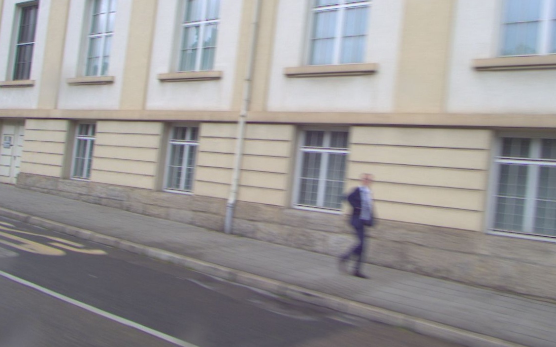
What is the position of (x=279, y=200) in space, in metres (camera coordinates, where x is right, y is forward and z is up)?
(0.04, 11.81, -0.62)

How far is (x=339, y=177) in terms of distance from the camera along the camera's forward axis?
458 inches

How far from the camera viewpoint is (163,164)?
14399mm

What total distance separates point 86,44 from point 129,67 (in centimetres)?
297

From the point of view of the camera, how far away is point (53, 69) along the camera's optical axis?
1757cm

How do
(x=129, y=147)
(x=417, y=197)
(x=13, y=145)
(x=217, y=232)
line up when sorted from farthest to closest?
(x=13, y=145) → (x=129, y=147) → (x=217, y=232) → (x=417, y=197)

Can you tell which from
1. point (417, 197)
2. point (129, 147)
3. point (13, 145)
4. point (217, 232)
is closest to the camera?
point (417, 197)

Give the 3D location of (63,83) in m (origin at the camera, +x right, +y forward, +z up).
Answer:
(-7.51, 17.31, 3.04)

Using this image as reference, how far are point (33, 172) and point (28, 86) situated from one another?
328 centimetres

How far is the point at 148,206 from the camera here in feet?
46.4

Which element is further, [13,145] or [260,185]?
[13,145]

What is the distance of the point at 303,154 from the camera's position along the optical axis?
12.0 meters

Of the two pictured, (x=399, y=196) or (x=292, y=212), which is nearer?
(x=399, y=196)

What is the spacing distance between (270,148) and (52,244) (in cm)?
536

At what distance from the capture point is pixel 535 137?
30.2ft

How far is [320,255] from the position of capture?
35.0 ft

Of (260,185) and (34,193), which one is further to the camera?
(34,193)

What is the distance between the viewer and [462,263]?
9.27 meters

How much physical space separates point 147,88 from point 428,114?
28.6 ft

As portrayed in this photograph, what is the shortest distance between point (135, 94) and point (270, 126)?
521cm

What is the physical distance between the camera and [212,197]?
12941mm

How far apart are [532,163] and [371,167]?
315 cm

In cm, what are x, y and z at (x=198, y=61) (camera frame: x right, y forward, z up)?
(-229, 1427, 314)
